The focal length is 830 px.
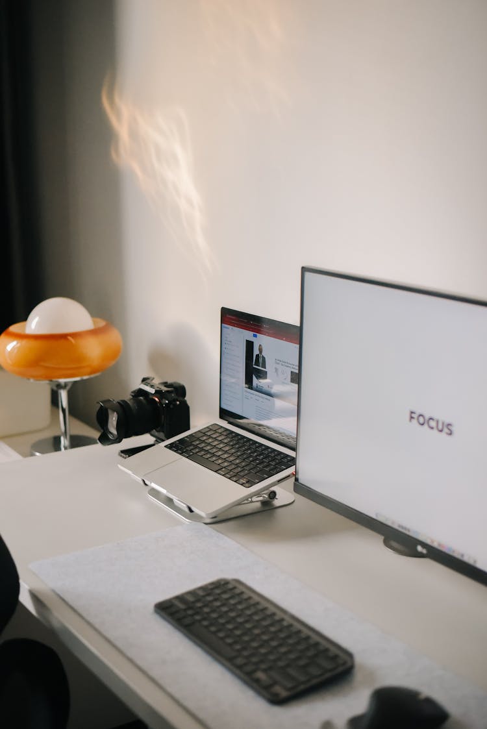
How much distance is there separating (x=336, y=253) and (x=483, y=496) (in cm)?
58

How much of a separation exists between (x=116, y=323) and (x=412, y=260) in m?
1.04

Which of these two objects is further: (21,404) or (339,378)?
(21,404)

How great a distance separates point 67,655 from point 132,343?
79 cm

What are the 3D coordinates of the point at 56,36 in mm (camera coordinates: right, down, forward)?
(-494, -868, 2186)

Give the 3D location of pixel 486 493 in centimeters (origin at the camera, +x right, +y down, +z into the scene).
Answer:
(31, 16, 104)

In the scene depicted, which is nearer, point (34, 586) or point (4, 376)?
point (34, 586)

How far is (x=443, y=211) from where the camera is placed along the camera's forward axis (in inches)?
50.0

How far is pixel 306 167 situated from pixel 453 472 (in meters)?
0.68

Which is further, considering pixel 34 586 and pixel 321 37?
pixel 321 37

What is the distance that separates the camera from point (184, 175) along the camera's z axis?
71.8 inches

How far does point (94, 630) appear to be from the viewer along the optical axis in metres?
1.03

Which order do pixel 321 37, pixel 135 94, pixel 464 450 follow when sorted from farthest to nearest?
1. pixel 135 94
2. pixel 321 37
3. pixel 464 450

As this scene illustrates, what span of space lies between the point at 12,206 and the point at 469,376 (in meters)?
1.59

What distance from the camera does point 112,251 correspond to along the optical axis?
2.13 metres

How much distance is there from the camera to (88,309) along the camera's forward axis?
2285 millimetres

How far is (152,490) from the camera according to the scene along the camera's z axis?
1.45 metres

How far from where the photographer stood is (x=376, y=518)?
1.21 meters

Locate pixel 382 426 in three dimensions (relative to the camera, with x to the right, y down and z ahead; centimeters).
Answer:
(20, 9, 117)

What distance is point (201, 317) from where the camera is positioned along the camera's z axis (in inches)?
73.1

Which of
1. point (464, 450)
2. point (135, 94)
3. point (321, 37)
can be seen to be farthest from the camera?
point (135, 94)

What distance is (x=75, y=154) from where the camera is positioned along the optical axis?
2213 millimetres

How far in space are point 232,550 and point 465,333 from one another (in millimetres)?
482
